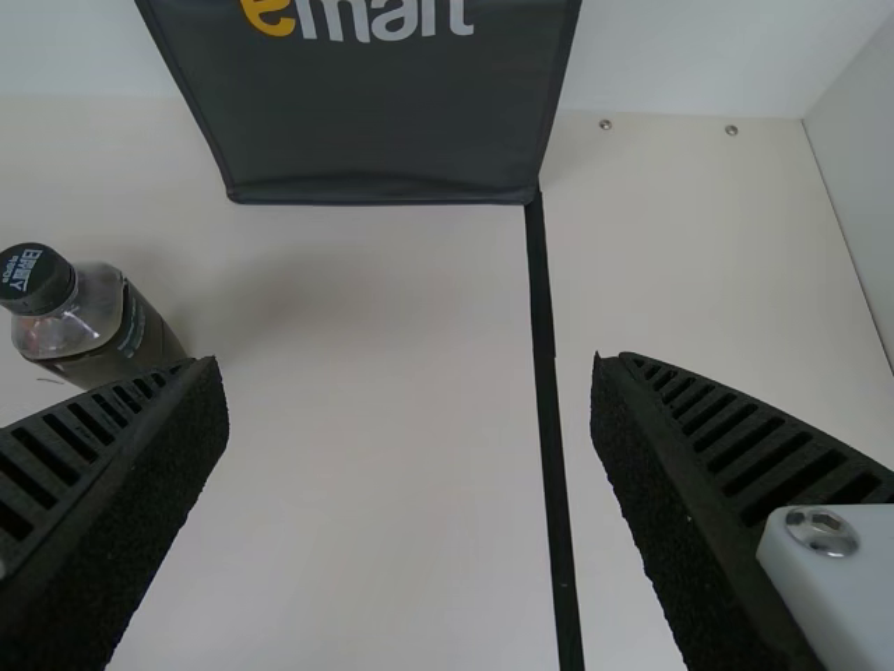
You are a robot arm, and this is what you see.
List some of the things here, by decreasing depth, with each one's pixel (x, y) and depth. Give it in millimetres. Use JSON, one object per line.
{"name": "black emart bag", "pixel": [294, 101], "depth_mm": 414}
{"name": "plastic bottle", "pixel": [88, 325], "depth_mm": 330}

